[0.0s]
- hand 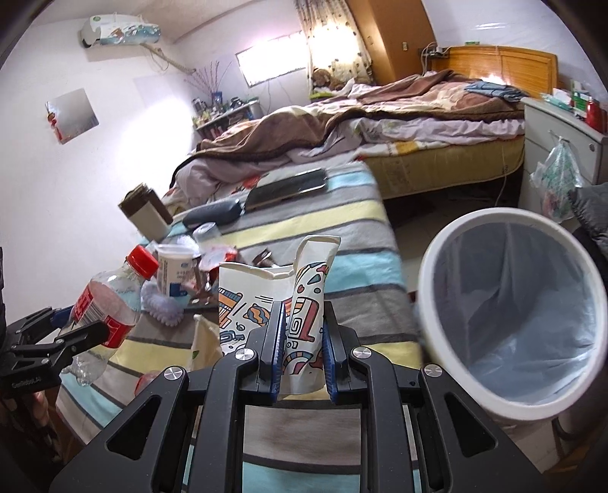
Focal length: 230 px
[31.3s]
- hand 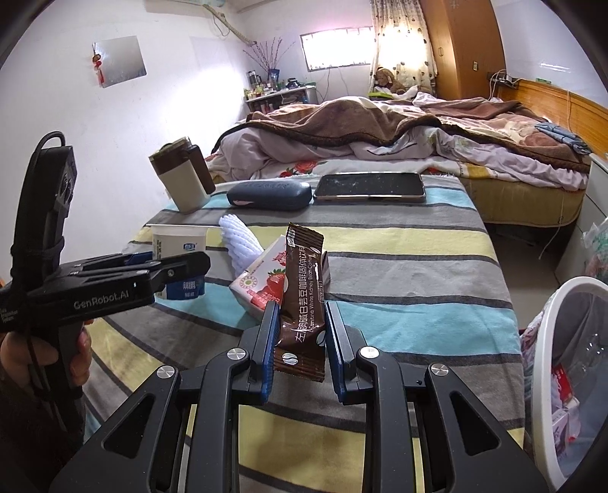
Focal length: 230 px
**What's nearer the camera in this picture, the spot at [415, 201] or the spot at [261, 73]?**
spot at [415, 201]

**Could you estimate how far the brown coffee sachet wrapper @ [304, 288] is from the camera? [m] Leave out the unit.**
0.121

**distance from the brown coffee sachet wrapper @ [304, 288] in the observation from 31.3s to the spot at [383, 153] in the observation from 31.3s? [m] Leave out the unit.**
0.688

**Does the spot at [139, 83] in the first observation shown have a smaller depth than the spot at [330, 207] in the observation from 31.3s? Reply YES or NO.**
NO.

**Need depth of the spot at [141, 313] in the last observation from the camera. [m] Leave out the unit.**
0.225

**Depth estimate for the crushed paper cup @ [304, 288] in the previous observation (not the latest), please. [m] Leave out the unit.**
0.105

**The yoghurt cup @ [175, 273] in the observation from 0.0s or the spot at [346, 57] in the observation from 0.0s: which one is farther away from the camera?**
spot at [346, 57] in the observation from 0.0s

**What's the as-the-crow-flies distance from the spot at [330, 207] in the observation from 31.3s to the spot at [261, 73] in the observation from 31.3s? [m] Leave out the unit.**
2.846

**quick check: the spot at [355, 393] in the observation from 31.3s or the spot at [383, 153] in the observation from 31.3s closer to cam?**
spot at [355, 393] in the observation from 31.3s

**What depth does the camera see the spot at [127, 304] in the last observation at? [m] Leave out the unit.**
0.095

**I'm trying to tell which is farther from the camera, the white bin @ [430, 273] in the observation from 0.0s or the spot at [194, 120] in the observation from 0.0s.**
spot at [194, 120] in the observation from 0.0s

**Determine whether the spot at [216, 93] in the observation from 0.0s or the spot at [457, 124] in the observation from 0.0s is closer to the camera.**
spot at [457, 124] in the observation from 0.0s

